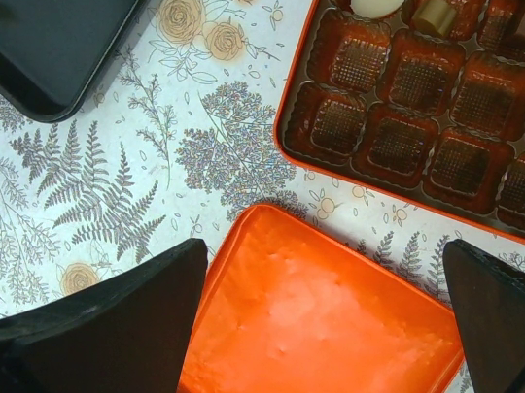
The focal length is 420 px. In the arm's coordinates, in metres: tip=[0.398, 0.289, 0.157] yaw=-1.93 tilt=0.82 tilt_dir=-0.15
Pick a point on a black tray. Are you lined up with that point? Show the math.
Black tray: at (38, 50)
Spot straight below the gripper: (372, 205)
Offset right in the image ≈ -0.274 m
Offset up in the image ≈ 0.124 m
Image right, in the arm's axes = (cos(yaw), sin(yaw)) = (cos(-1.93), sin(-1.93)) = (-0.352, -0.936)
Image up, in the arm's axes = (-sin(yaw), cos(yaw)) = (0.936, -0.352)
Move = offset right × image right + offset up × image up = -0.274 × (-0.352, -0.936) + 0.124 × (0.936, -0.352) = (0.213, 0.213) m
Target = tip + move = (0.398, 0.289) + (0.213, 0.213) = (0.611, 0.502) m
Length of the move = √(0.213² + 0.213²) = 0.301 m
Lined up (within 0.02 m)? 0.301 ≥ 0.02, so no
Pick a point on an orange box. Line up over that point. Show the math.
Orange box: at (327, 346)
Spot straight below the gripper: (372, 205)
Offset right in the image ≈ -0.033 m
Offset up in the image ≈ -0.105 m
Image right, in the arm's axes = (cos(yaw), sin(yaw)) = (cos(-1.93), sin(-1.93)) = (-0.352, -0.936)
Image up, in the arm's axes = (-sin(yaw), cos(yaw)) = (0.936, -0.352)
Move = offset right × image right + offset up × image up = -0.033 × (-0.352, -0.936) + (-0.105) × (0.936, -0.352) = (-0.087, 0.068) m
Target = tip + move = (0.398, 0.289) + (-0.087, 0.068) = (0.311, 0.357) m
Length of the move = √((-0.087)² + 0.068²) = 0.110 m
Lined up already (within 0.02 m)? 0.110 ≥ 0.02, so no
